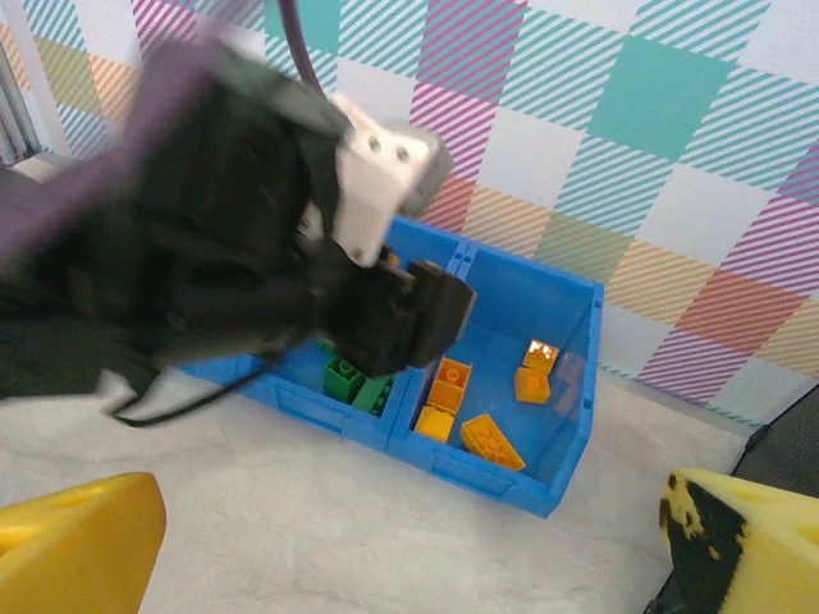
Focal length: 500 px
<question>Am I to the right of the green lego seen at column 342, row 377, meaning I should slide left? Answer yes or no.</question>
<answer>Yes.</answer>
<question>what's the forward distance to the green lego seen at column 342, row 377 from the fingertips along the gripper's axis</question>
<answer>0.337 meters.</answer>
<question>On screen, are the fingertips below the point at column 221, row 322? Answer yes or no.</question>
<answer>Yes.</answer>
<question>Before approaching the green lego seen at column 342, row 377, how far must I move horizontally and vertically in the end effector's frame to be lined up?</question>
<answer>Left by 0.062 meters; down by 0.201 meters.</answer>
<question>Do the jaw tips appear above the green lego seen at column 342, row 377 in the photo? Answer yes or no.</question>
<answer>No.</answer>
